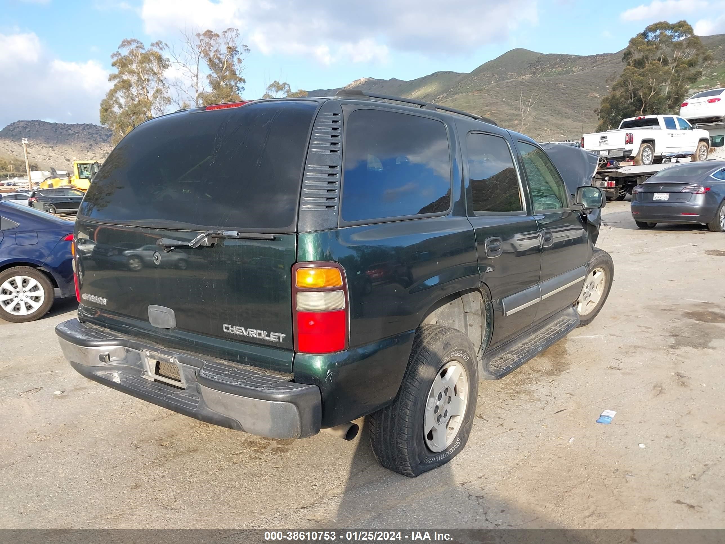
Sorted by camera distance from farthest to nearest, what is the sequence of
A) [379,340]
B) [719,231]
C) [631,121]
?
1. [631,121]
2. [719,231]
3. [379,340]

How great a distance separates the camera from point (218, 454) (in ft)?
10.9

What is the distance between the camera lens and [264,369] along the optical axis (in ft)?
8.30

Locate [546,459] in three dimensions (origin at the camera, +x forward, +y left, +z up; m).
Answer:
(3.22, -1.10, -1.12)

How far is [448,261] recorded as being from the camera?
9.82 ft

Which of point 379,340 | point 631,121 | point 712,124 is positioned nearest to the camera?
point 379,340

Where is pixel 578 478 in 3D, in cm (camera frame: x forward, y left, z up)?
(303, -121, -115)

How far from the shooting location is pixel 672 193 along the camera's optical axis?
11.6 m

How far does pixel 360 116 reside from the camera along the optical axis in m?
2.77

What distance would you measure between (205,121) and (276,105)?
45cm

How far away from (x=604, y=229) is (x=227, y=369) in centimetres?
1240

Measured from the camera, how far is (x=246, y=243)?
249cm

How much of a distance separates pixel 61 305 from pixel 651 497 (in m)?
7.12

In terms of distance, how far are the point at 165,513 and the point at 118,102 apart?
4269 cm

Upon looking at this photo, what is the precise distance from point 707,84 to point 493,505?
296 feet

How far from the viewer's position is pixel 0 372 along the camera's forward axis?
4719 millimetres

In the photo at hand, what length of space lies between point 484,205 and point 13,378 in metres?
4.10

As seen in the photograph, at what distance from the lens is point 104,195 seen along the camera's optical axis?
3.28 metres

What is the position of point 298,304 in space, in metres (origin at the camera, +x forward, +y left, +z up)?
(2.39, 0.28, -0.14)

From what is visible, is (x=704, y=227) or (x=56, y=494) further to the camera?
(x=704, y=227)

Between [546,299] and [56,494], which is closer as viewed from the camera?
[56,494]

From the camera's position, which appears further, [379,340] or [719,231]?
[719,231]

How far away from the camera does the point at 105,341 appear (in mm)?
3062
